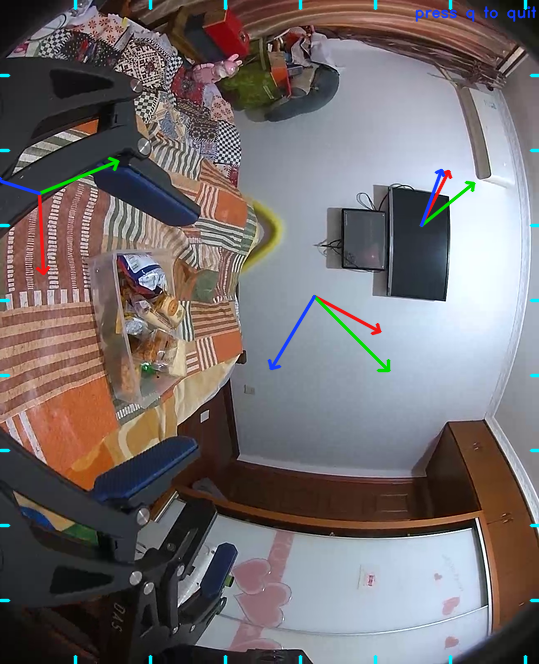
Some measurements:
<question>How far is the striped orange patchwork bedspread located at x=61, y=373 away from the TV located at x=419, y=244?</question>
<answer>1.77m</answer>
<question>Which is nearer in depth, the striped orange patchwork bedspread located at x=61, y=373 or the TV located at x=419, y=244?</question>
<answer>That would be the striped orange patchwork bedspread.</answer>
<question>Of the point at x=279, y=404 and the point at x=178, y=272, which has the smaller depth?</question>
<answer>The closer one is the point at x=178, y=272.</answer>
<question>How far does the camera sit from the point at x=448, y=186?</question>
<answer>Approximately 1.21m.</answer>
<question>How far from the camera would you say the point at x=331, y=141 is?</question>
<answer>Close to 1.32m.</answer>
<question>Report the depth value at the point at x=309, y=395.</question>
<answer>Approximately 2.00m.</answer>
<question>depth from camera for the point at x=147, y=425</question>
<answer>Estimated at 0.45m.</answer>
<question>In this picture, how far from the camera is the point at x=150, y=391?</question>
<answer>It's about 0.41m away.</answer>
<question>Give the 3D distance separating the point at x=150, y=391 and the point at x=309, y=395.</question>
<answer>Estimated: 1.72m.</answer>
